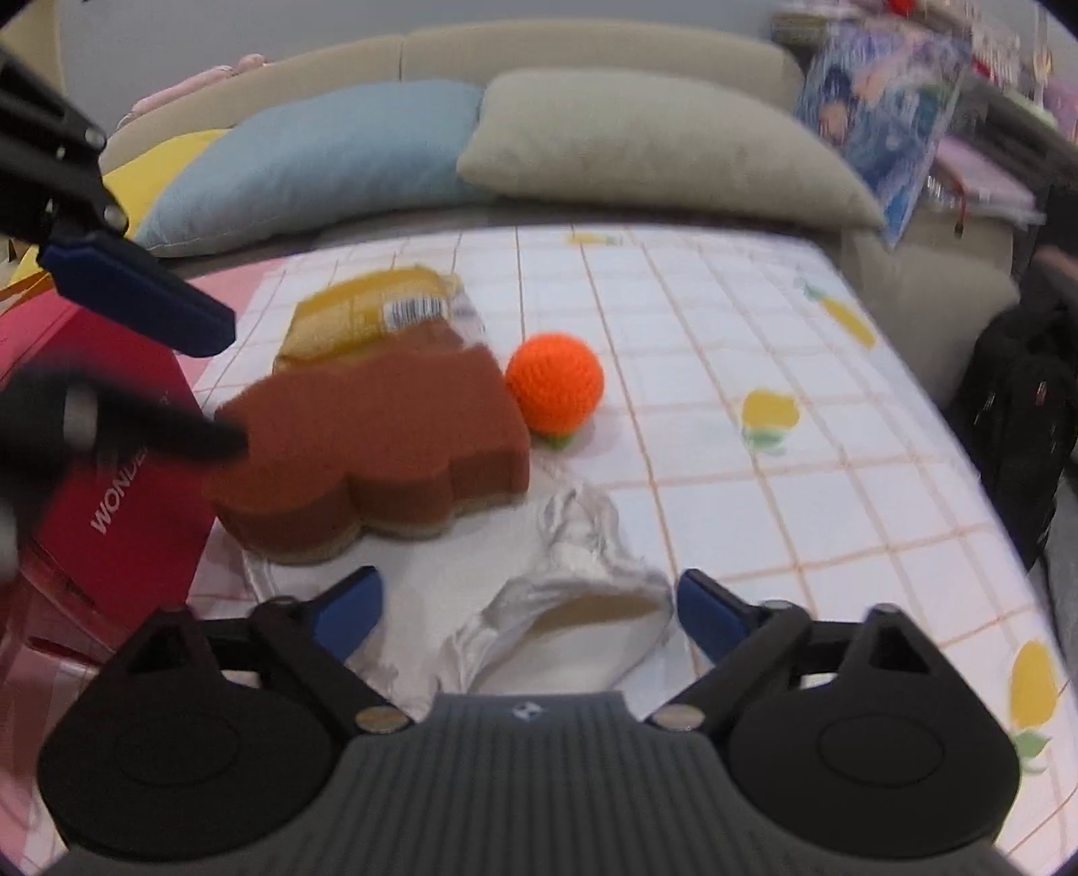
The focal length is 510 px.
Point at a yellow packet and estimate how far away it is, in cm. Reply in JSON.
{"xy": [364, 316], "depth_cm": 23.3}
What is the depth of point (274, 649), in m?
0.070
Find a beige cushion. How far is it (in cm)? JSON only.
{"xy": [647, 141], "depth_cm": 39.4}
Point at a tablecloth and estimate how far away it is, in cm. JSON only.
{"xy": [775, 513], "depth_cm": 19.1}
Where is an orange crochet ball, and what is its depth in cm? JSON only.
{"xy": [554, 383], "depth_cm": 20.0}
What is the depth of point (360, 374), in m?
0.160
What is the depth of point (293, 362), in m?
0.239
